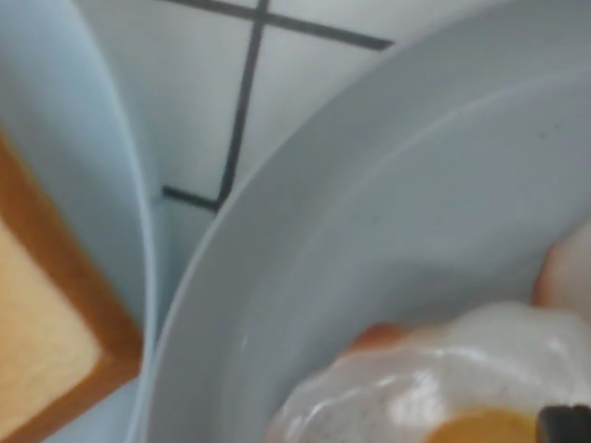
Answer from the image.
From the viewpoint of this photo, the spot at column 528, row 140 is 15.0 centimeters away.
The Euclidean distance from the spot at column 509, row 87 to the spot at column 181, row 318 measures 7.4 centimeters.
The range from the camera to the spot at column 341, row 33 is 16.6 centimeters.
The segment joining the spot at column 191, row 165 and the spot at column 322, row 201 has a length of 3.4 centimeters.
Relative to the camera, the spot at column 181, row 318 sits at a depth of 16.1 centimeters.
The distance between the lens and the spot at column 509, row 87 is 14.9 centimeters.
